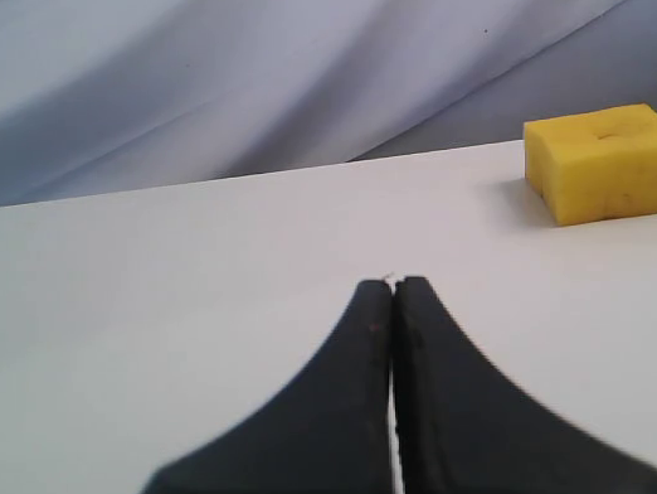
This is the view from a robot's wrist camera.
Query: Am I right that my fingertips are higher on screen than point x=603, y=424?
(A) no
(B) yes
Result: B
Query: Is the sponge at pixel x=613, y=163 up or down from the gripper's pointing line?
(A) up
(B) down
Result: B
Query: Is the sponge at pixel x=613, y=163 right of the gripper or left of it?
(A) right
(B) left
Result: A
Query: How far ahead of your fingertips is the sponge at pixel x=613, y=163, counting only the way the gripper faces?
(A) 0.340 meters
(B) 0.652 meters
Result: A
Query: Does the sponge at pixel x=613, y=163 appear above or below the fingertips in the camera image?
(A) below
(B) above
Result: B
